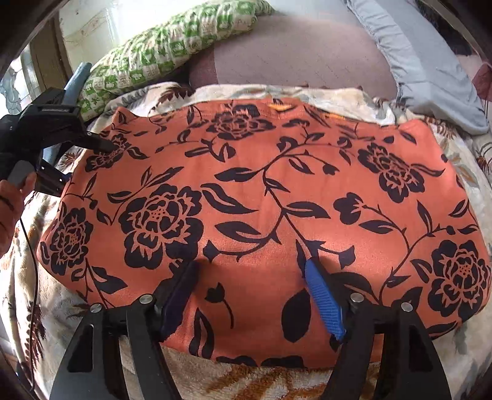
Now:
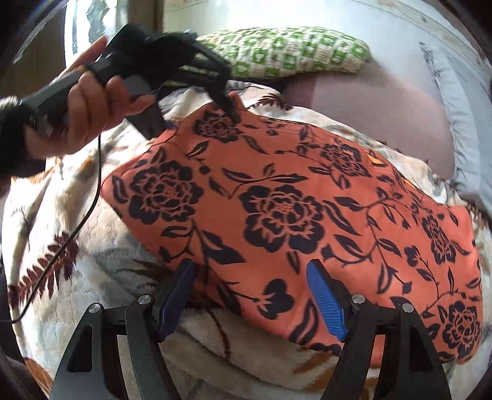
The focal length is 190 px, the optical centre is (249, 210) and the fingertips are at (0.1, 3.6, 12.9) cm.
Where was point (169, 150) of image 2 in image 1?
[68, 202]
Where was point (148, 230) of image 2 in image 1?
[65, 279]
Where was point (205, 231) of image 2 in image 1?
[93, 266]
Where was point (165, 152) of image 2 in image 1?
[65, 205]
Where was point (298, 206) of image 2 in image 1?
[172, 205]
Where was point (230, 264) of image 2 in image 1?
[116, 291]
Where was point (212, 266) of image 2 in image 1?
[105, 297]
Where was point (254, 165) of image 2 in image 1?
[135, 176]
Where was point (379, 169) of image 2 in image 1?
[287, 114]
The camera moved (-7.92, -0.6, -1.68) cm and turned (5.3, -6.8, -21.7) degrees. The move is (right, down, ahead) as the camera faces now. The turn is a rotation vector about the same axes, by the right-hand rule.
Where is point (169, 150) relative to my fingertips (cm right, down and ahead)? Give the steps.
In image 1: (68, 202)
Lens distortion: too large to triangulate
Estimated depth ≈ 17.3 cm
Right of the camera ≈ -8.1 cm
Down from the camera ≈ -6.1 cm
Offset = (right, down, depth) − fingertips = (-8.1, -6.1, 17.3) − (0.1, 3.6, 12.9) = (-8.2, -9.7, 4.4) cm
Between the fingers? no
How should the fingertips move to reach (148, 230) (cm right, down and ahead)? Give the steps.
In image 1: (65, 279)
Lens distortion: too large to triangulate
Estimated depth ≈ 12.8 cm
Right of the camera ≈ -7.6 cm
Down from the camera ≈ 1.4 cm
Offset = (right, down, depth) − fingertips = (-7.6, 1.4, 12.8) − (0.1, 3.6, 12.9) = (-7.7, -2.2, -0.1) cm
Between the fingers? no
